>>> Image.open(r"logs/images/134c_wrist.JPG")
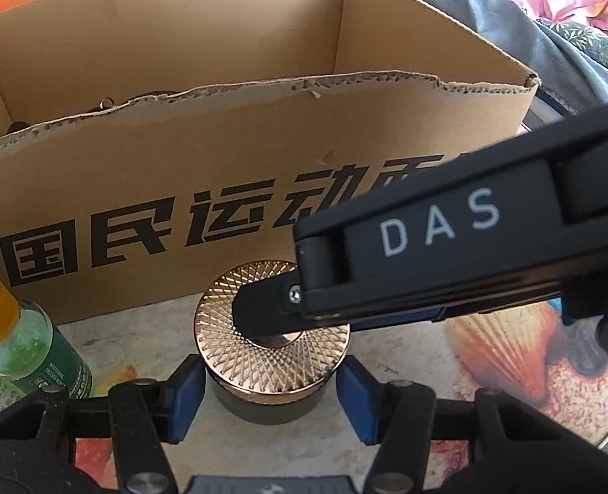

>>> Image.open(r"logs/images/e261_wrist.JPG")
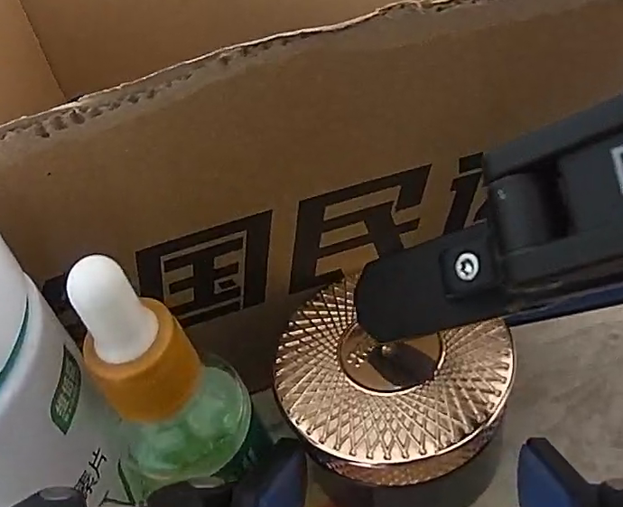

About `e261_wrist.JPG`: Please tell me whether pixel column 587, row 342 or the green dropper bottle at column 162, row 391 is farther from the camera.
pixel column 587, row 342
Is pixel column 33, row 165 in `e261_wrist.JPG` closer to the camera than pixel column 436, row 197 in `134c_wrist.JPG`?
no
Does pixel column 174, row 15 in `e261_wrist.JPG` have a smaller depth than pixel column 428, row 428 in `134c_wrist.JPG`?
no
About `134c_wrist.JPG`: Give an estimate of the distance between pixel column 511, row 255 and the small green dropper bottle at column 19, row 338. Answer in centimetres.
around 14.0 cm
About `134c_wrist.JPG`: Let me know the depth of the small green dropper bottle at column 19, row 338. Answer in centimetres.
around 11.2 cm
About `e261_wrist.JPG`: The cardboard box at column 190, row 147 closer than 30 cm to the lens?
yes
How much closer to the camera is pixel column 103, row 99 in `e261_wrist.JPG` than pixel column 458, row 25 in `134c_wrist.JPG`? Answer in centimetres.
7.6 cm
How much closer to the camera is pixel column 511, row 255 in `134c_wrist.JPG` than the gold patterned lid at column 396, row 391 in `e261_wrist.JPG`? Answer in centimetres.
9.3 cm
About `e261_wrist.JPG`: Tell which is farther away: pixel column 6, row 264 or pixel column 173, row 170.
pixel column 173, row 170
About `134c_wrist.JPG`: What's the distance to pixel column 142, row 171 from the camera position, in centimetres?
around 13.2 cm
